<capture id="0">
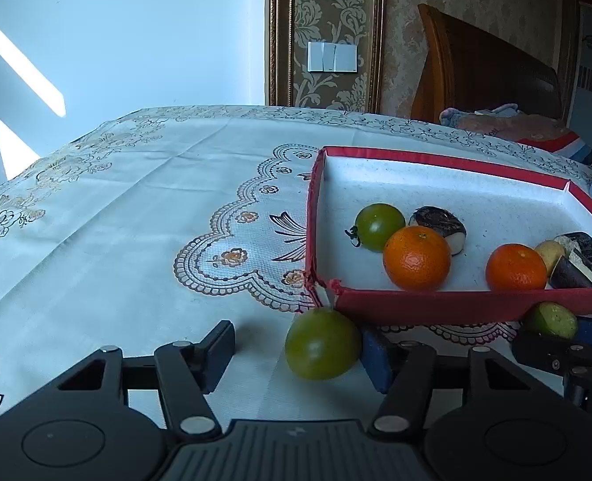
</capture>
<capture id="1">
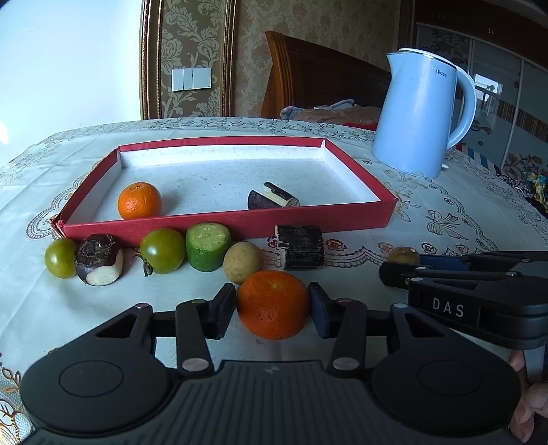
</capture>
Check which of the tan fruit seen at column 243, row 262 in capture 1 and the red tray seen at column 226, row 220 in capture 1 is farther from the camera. That's the red tray.
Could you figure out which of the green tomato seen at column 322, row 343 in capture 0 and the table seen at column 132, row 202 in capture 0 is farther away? The table is more distant.
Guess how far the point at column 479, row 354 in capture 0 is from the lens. It's roughly 8.4 cm from the lens.
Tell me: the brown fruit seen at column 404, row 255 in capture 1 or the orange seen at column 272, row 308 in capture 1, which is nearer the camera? the orange
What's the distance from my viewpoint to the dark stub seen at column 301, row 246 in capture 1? The dark stub seen at column 301, row 246 in capture 1 sits about 17.9 cm away.
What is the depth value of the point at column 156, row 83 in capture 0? Roughly 73.0 cm from the viewpoint.
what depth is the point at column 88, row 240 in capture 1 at Maybe 16.8 cm.
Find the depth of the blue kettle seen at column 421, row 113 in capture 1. About 35.8 cm from the camera.
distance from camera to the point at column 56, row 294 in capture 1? Roughly 14.2 cm from the viewpoint.
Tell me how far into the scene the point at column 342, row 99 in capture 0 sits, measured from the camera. Estimated at 95.8 cm.
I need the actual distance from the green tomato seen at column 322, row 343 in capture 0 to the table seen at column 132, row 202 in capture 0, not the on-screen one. About 23.9 cm apart.
